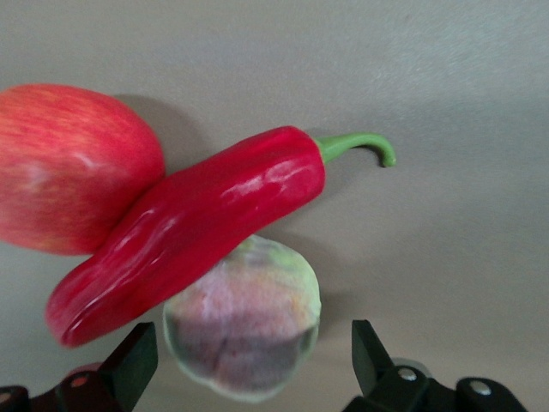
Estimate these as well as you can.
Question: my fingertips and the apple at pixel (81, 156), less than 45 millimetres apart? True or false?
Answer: false

